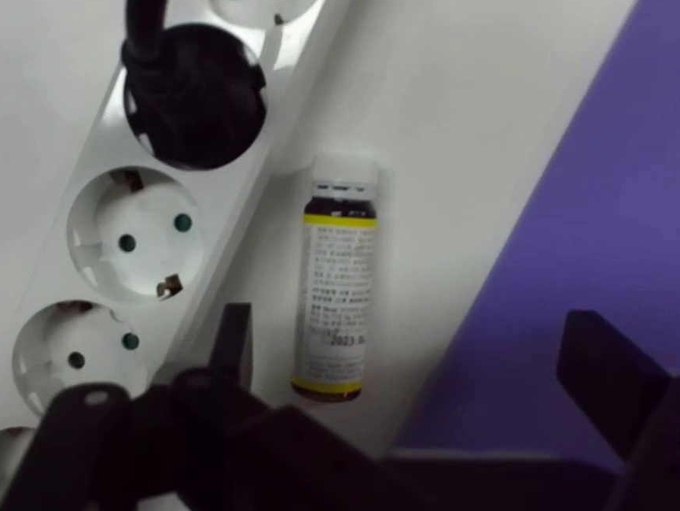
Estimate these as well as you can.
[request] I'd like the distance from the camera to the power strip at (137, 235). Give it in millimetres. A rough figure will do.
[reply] approx. 176 millimetres
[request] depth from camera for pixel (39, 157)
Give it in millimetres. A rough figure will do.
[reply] approx. 197 millimetres
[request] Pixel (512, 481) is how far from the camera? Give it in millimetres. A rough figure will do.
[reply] approx. 93 millimetres
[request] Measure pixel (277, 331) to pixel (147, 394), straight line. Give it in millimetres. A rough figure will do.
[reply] approx. 90 millimetres
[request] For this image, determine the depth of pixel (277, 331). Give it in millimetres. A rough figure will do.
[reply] approx. 205 millimetres
